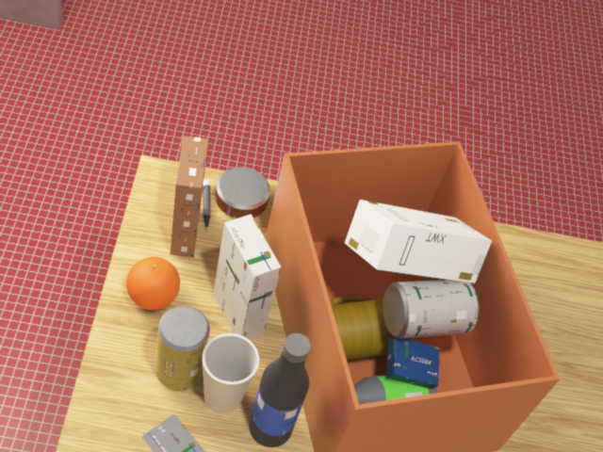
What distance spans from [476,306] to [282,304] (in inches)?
11.34

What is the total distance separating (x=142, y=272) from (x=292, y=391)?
301 mm

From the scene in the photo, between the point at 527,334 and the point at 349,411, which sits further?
the point at 527,334

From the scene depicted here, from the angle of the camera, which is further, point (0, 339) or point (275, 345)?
point (0, 339)

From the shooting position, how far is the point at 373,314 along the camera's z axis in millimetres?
1263

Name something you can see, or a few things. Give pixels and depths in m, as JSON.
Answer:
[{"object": "cup", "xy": [229, 366], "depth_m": 1.228}]

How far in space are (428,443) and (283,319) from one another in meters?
0.283

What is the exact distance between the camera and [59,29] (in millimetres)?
2753

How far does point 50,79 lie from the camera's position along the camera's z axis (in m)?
2.626

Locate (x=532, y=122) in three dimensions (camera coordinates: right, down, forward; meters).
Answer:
(0.729, -0.325, 2.848)

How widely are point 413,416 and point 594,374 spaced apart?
0.419 metres

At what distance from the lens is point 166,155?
252.8cm

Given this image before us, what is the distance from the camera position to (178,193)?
124.6cm

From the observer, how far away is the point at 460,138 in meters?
2.754

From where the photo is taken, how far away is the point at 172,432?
1.200 m

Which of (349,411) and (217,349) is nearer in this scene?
(349,411)

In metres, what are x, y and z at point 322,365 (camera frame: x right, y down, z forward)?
(0.027, 0.176, 1.137)

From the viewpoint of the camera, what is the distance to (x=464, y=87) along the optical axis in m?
2.895
